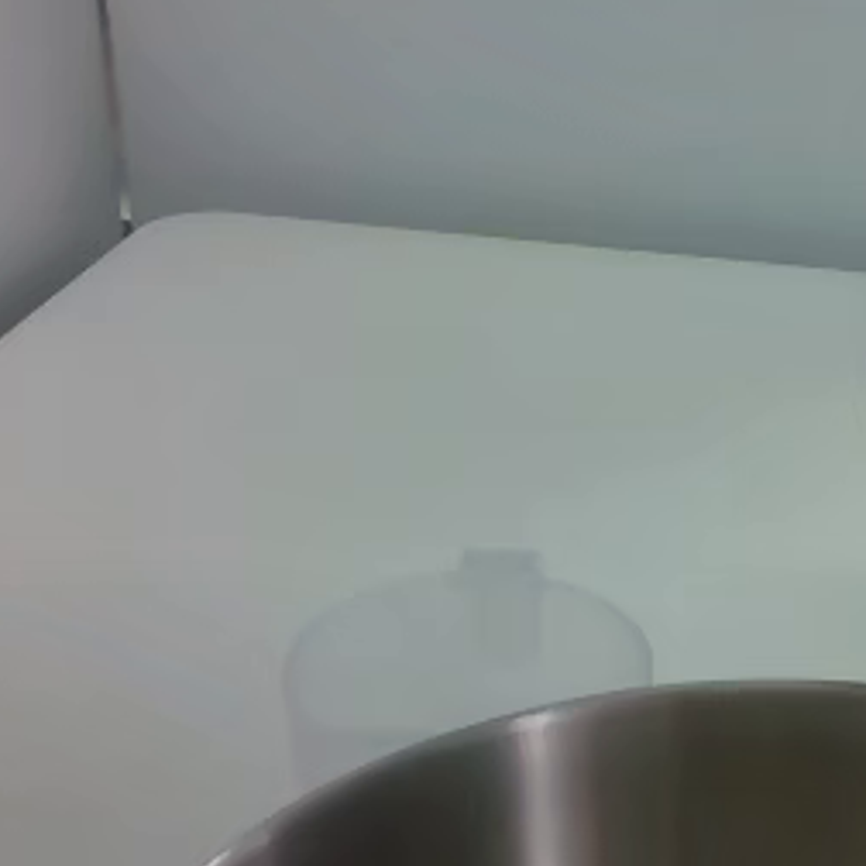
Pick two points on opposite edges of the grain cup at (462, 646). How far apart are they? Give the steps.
Actual span ≈ 9.4 cm
Edges: (285, 700), (611, 602)
Span in pixels = √((611 − 285)² + (700 − 602)²) = 340 px
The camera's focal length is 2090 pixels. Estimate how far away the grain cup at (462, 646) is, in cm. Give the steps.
Depth = focal length × actual span / span in pixels = 2090 × 9.4 / 340 = 57.8 cm
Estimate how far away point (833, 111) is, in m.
0.781
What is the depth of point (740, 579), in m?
0.585
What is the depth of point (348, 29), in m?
0.807
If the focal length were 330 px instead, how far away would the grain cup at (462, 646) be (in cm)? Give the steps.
Depth = focal length × actual span / span in pixels = 330 × 9.4 / 340 = 9.1 cm
